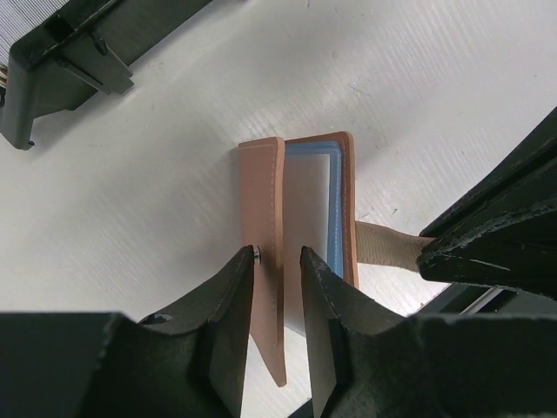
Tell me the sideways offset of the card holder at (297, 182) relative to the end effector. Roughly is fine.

9 mm to the right

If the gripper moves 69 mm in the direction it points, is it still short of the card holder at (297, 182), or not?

No

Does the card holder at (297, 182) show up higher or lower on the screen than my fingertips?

Higher

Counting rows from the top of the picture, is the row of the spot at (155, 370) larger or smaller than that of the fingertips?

Larger

